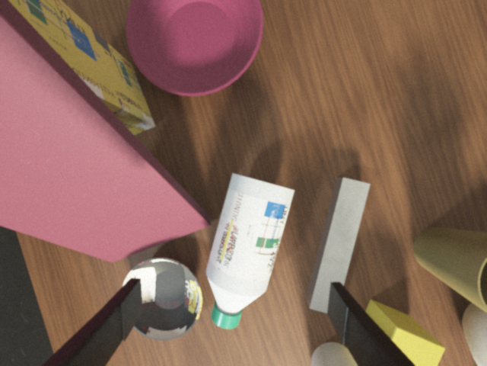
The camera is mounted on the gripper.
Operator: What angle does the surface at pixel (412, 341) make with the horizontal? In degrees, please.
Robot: 0°.
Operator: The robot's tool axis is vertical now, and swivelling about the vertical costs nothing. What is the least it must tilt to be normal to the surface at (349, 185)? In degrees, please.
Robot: 0°.
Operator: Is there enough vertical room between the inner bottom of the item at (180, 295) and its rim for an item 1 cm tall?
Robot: Yep.
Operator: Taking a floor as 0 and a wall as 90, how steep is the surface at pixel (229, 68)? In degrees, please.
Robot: 34°.
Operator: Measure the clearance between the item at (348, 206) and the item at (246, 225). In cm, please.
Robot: 5 cm.
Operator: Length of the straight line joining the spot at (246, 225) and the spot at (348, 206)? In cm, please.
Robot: 12 cm.
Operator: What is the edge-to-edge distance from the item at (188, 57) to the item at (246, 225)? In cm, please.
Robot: 9 cm.
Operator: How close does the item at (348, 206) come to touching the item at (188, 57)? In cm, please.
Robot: 15 cm.
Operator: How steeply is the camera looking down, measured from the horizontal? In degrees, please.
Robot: 86°.
